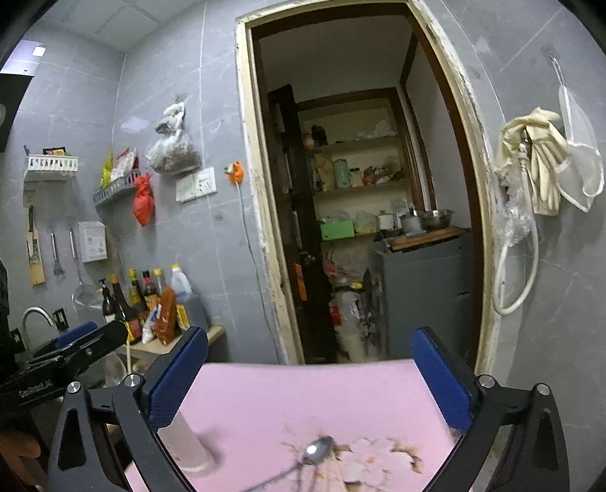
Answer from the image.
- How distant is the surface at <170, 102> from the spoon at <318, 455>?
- Roughly 115.1 centimeters in a straight line.
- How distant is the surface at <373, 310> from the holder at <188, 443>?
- Roughly 150.7 centimeters in a straight line.
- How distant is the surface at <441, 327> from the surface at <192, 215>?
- Roughly 119.3 centimeters in a straight line.
